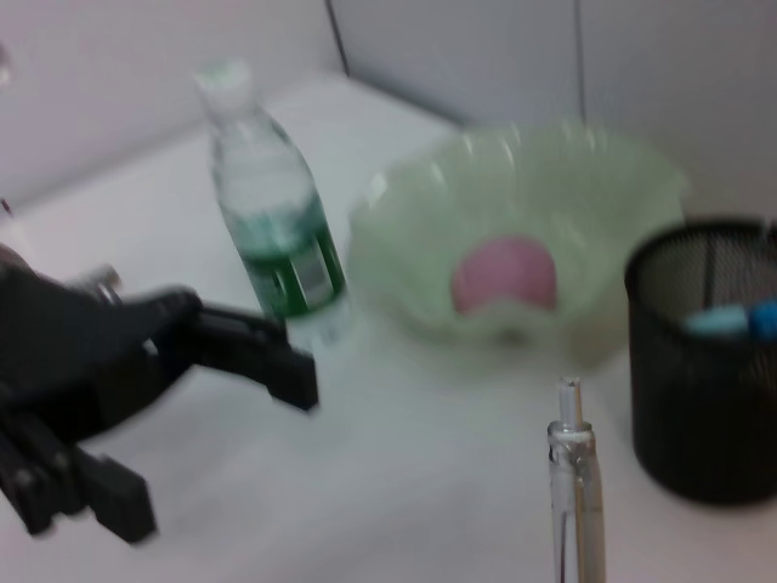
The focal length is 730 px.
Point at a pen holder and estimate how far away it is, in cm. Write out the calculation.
Position in the image: (710, 402)
Edges: (701, 218), (701, 502)
Apparent span = 502 - 218 = 284 px
Physical span: about 13.0 cm
Depth = focal length * physical span / apparent span = 730 * 13.0 / 284 = 33.4 cm
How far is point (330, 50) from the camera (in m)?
0.859
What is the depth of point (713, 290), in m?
0.351
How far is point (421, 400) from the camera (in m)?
0.434
